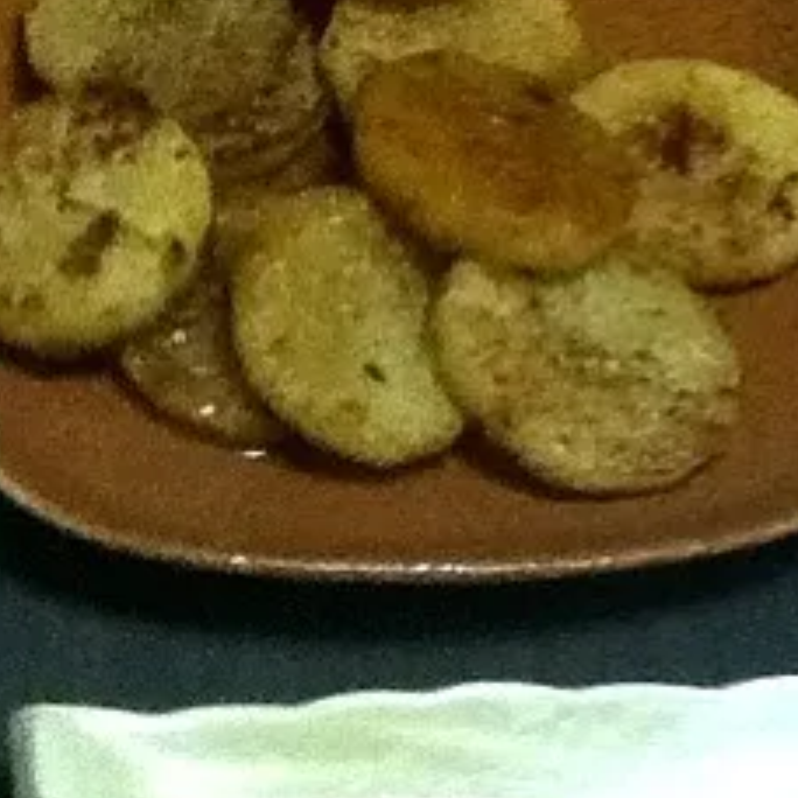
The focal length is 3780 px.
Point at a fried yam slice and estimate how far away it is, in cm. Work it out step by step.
Position in the image: (589, 372)
Opposite edges: (435, 323), (736, 418)
Apparent span = sqrt((736 - 435)^2 + (418 - 323)^2) = 316 px
True span: about 4.3 cm
Depth = focal length * true span / apparent span = 3780 * 4.3 / 316 = 51.4 cm
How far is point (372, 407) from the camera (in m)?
0.504
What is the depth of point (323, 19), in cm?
55.7
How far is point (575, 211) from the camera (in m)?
0.513
